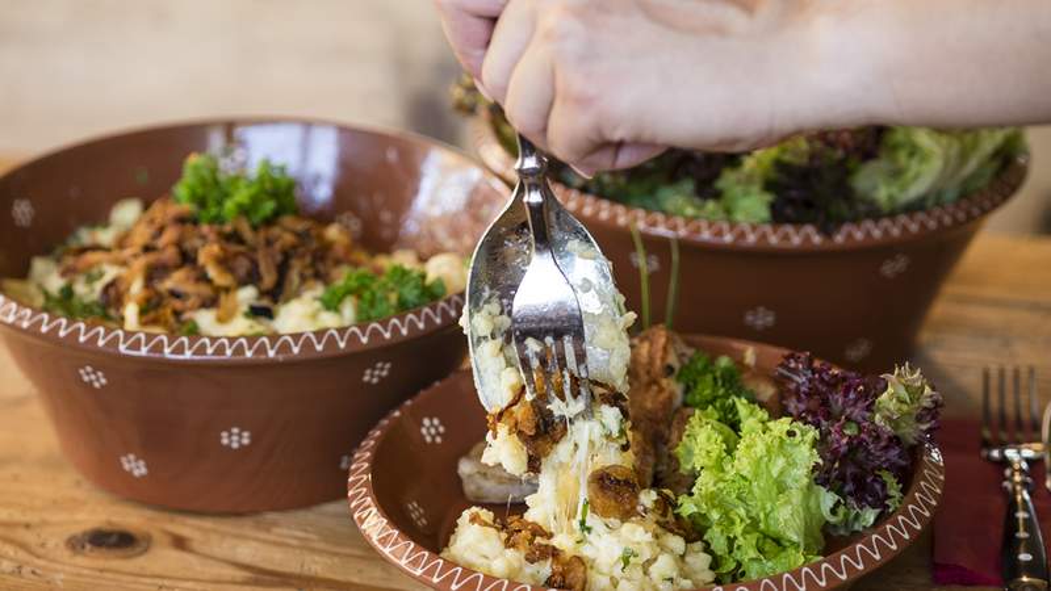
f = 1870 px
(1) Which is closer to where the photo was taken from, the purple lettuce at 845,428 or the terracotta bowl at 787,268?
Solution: The purple lettuce.
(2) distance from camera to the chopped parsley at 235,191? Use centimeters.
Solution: 89.0 cm.
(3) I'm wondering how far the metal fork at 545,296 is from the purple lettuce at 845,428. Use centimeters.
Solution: 12.7 cm.
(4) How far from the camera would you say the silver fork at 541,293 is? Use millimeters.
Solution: 722 mm.
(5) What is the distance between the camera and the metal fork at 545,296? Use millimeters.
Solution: 722 mm.
